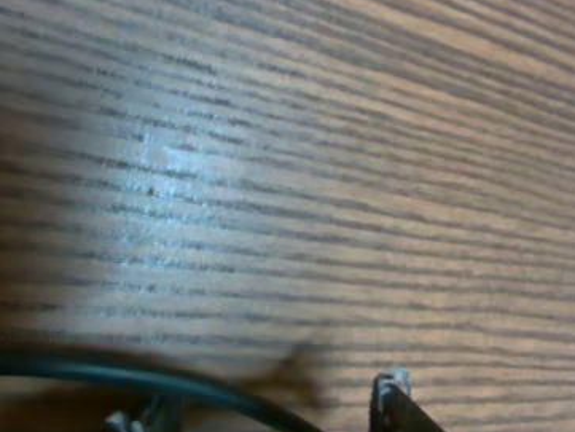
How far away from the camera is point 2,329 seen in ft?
0.281

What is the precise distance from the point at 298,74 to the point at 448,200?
0.159 feet

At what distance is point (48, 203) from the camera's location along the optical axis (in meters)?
0.088

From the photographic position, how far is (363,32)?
116mm

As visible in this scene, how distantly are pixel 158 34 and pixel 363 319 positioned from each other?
0.073 meters

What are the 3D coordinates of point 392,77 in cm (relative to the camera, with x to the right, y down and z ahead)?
(2.4, -3.2, 11.9)

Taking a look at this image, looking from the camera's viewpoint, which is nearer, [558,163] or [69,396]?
[69,396]

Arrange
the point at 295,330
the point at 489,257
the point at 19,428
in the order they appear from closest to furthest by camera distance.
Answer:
1. the point at 19,428
2. the point at 295,330
3. the point at 489,257

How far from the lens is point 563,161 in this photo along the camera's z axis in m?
0.144

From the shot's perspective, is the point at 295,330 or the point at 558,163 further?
the point at 558,163

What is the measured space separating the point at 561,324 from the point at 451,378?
0.041 meters

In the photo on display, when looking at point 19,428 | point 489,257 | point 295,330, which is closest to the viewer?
point 19,428

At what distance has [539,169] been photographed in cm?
14.0

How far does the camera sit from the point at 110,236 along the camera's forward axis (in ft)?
0.305

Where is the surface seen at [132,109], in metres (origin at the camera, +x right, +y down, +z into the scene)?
(-0.028, -0.019, 0.094)

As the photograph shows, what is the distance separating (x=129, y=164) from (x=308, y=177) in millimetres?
37

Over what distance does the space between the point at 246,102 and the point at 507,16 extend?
77 mm

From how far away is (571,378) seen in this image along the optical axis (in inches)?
5.81

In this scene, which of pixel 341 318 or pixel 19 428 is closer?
pixel 19 428

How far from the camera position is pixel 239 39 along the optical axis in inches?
4.06

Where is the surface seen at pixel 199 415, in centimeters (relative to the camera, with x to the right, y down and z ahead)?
(-1.7, 3.9, 10.1)

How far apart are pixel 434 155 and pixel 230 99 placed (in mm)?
52

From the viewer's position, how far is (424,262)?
12.4 cm
